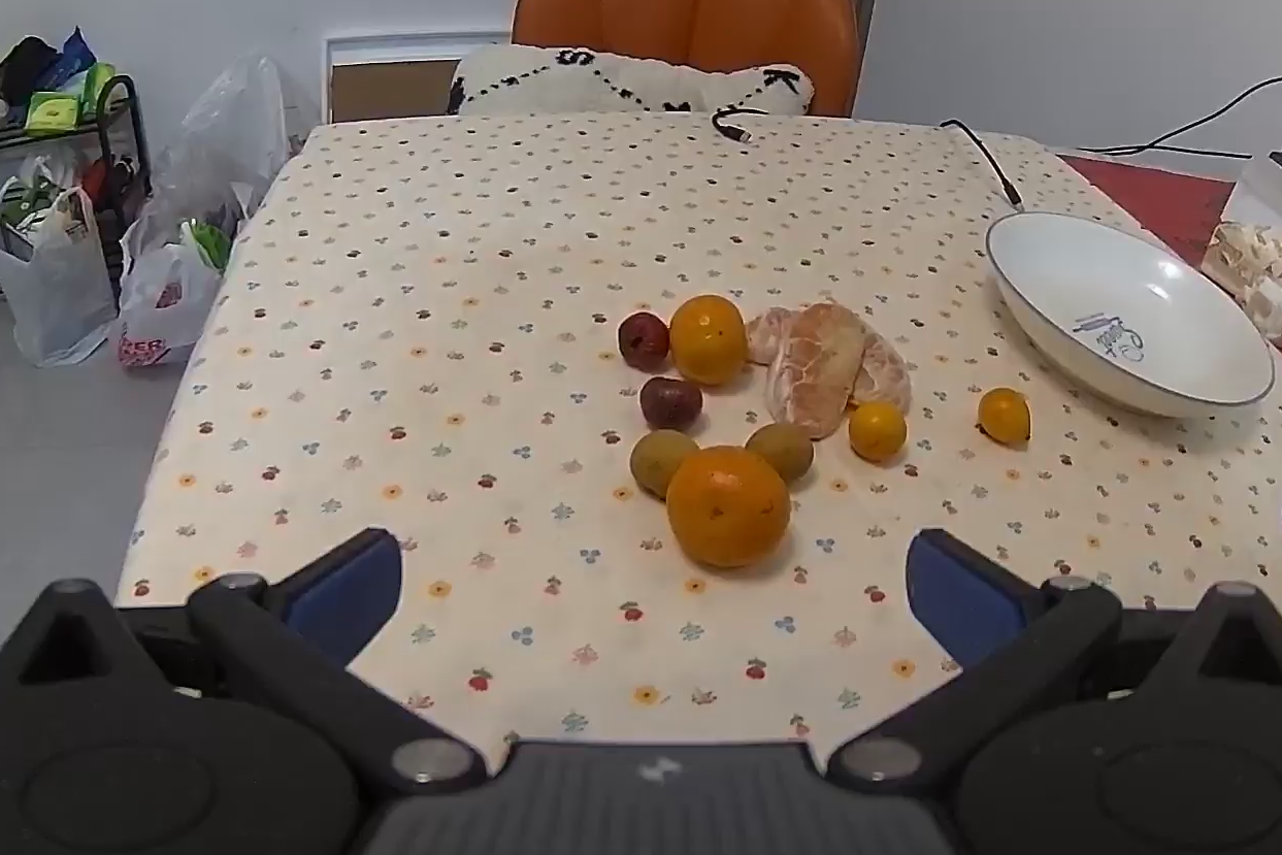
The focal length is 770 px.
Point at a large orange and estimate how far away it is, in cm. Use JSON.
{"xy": [726, 495], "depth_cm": 25.6}
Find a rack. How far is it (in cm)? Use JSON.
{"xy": [112, 211], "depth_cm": 145.3}
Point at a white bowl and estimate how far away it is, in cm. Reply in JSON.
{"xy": [1132, 323], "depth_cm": 44.2}
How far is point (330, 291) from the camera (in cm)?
38.6
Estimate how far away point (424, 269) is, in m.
0.412
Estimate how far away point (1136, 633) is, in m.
0.081
